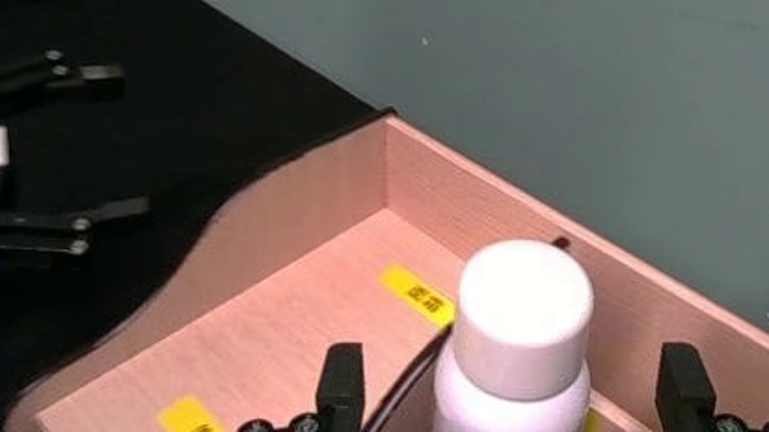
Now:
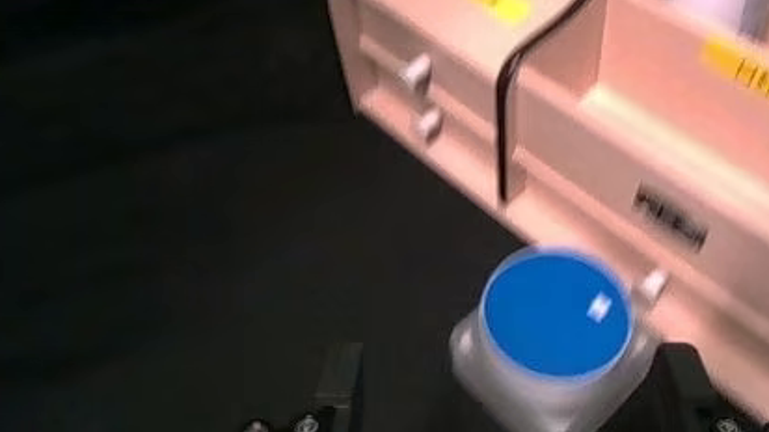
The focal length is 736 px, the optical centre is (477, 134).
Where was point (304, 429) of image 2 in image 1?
on the gripper
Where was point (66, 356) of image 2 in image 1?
out of view
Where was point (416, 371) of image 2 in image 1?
out of view
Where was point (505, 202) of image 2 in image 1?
out of view
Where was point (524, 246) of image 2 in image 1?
out of view
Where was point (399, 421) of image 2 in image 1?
out of view
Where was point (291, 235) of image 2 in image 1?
out of view
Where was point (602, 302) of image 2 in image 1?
out of view
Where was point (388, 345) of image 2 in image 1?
out of view
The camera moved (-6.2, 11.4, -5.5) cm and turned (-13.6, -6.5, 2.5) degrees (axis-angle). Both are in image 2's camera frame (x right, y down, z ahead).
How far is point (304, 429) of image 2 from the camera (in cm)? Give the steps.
In image 1: it moves with the camera, so can't triangulate
Depth: about 13.8 cm
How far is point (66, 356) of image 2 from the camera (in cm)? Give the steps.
In image 1: out of view, so can't triangulate
Depth: about 31.3 cm
